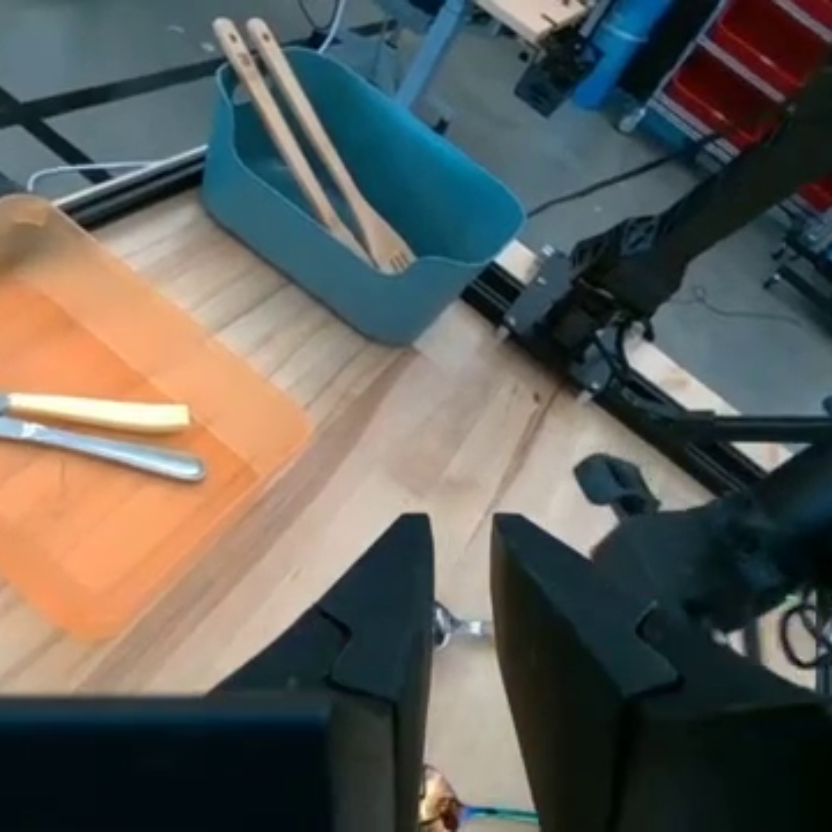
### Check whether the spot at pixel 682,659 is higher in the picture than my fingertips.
no

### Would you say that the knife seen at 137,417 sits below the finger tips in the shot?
no

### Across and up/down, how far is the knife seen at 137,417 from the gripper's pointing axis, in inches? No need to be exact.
left by 7 in, down by 4 in

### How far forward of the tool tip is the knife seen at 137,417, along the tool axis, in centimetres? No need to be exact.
36 cm

